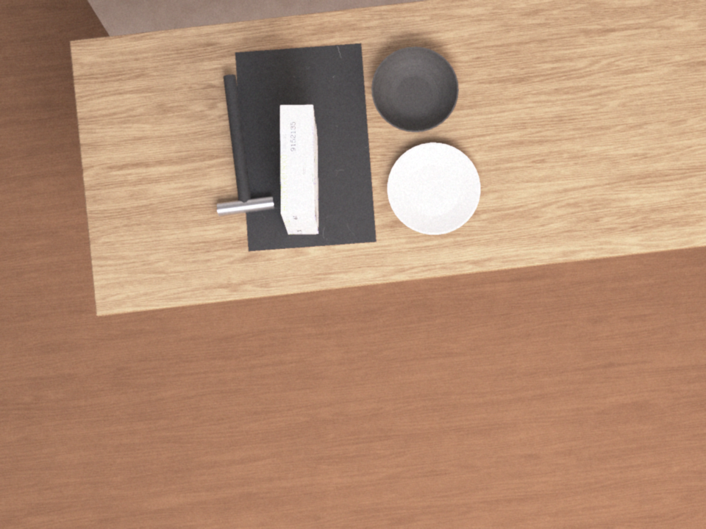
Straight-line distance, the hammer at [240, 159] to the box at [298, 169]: 1.0 feet.
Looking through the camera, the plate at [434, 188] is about 10.1 feet away.
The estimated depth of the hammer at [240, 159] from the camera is 10.1 feet.
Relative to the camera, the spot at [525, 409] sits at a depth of 12.7 feet.
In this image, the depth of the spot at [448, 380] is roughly 12.7 feet.
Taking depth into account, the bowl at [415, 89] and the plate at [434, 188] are 0.7 feet apart.
